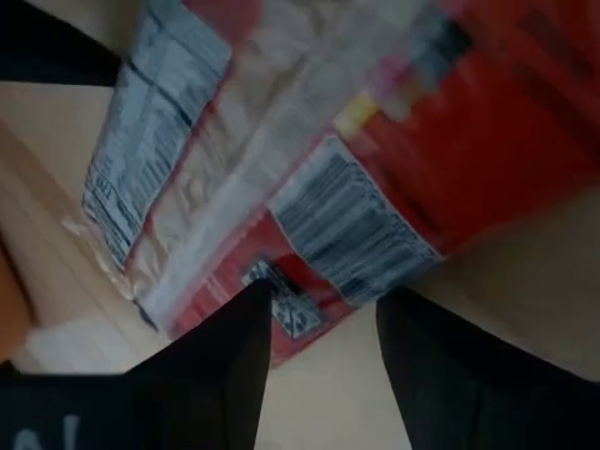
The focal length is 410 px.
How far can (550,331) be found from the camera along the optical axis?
92 millimetres

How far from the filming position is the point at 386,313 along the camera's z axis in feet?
0.311

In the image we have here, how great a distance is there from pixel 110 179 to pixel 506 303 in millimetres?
136

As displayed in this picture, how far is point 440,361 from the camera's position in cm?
7.0

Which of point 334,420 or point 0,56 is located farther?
point 334,420

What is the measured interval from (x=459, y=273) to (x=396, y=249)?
18 mm

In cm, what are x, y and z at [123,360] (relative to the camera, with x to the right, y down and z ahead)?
(-9.9, 7.6, 22.4)

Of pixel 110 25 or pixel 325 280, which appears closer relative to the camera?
pixel 325 280

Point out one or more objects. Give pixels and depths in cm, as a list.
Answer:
- bag (393, 163): 8.7 cm

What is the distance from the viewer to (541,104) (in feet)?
0.230

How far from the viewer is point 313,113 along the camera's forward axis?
0.094 m

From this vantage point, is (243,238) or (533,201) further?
(243,238)

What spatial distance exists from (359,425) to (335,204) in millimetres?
85

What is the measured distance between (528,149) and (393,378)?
0.056 meters

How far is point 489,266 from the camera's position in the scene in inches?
3.74

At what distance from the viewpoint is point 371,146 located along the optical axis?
0.089 meters

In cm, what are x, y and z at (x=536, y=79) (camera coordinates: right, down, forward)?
(4.0, -2.5, 6.9)

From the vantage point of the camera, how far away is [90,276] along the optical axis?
20.8 centimetres
